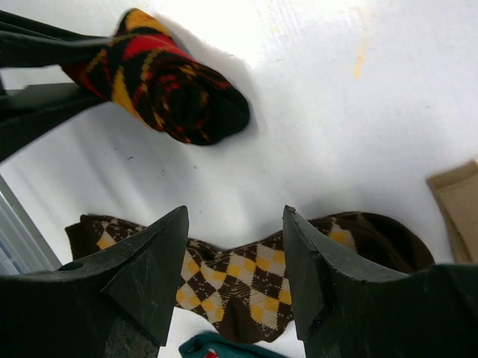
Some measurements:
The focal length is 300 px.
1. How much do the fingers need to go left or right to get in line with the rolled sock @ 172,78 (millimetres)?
34 left
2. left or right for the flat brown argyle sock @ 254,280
right
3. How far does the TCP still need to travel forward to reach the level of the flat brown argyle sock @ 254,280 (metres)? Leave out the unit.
0.009
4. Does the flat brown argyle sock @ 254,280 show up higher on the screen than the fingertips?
no
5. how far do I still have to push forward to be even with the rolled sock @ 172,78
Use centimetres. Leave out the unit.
5.9
